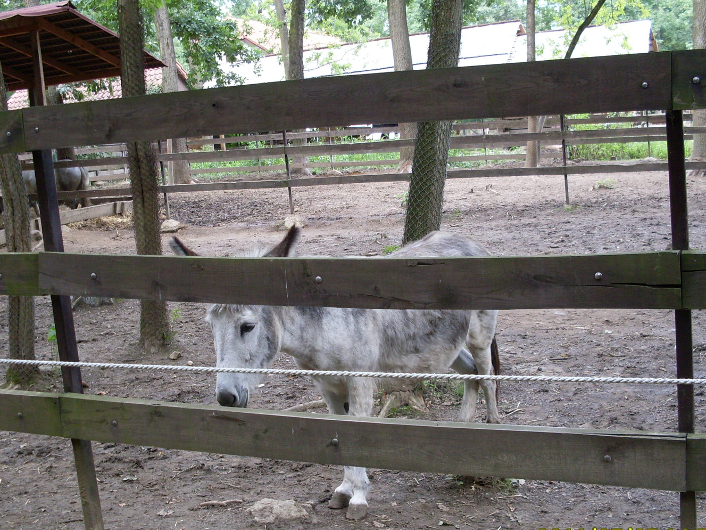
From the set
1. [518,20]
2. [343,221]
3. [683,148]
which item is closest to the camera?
[683,148]

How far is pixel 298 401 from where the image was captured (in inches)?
200

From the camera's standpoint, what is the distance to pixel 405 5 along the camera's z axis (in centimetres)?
1651

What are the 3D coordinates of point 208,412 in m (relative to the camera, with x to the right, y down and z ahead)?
(-0.60, 0.62, 2.55)

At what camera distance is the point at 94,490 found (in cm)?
297

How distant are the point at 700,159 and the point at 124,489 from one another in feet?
51.3

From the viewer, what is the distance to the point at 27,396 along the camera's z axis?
2.83 m

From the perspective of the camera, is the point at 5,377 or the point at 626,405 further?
the point at 5,377

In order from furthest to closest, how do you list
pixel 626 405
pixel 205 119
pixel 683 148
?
pixel 626 405
pixel 205 119
pixel 683 148

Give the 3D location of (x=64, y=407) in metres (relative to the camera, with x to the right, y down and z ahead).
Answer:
(-1.31, 0.65, 2.78)

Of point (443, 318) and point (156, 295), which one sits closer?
point (156, 295)

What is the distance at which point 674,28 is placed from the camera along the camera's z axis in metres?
43.0

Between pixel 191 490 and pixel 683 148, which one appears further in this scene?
pixel 191 490

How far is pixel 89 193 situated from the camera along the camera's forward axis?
12319mm

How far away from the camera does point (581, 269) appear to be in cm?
204

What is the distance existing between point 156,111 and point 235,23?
750 inches

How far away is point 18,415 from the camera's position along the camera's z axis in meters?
2.84

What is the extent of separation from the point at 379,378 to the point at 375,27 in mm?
51842

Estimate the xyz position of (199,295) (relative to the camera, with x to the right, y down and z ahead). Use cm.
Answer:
(-63, 12, 252)

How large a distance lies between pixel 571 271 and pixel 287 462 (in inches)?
112

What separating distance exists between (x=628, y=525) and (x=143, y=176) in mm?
4742

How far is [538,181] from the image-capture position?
1567 centimetres

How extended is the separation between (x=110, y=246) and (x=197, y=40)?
455 inches
